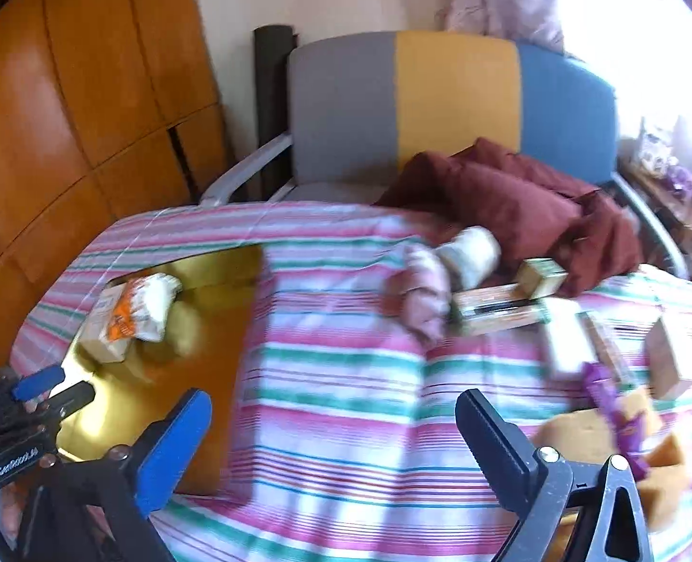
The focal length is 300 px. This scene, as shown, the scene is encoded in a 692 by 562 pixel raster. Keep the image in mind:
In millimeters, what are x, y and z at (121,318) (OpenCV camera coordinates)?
(-271, 40, 279)

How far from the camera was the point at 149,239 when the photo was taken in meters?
0.51

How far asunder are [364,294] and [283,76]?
3.184 ft

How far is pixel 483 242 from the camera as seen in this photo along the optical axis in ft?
1.00

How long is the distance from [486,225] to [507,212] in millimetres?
33

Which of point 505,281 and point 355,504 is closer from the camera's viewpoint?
point 355,504

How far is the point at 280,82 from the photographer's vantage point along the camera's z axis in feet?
2.90

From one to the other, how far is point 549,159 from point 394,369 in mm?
827

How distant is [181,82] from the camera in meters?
0.83

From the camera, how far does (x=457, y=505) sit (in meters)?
0.16

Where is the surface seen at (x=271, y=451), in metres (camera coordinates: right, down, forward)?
(-0.061, 0.141, 0.210)

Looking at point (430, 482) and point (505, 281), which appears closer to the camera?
point (430, 482)

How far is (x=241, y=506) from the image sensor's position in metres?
0.17

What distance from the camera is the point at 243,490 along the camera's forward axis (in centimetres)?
18.4

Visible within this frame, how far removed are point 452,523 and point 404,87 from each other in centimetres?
94.7

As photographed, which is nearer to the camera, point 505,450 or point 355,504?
point 505,450

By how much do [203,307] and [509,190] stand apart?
16.79 inches

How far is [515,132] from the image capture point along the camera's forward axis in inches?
26.41

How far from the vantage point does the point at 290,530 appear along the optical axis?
15.9 cm

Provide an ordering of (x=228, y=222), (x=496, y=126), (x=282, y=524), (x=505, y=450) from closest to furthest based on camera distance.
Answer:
(x=505, y=450) < (x=282, y=524) < (x=228, y=222) < (x=496, y=126)

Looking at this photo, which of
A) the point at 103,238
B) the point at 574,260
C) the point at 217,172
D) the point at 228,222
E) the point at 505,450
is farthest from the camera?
the point at 217,172

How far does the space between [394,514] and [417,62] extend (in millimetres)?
967

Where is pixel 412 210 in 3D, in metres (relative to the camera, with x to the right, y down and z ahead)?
(0.110, -0.118, 0.472)
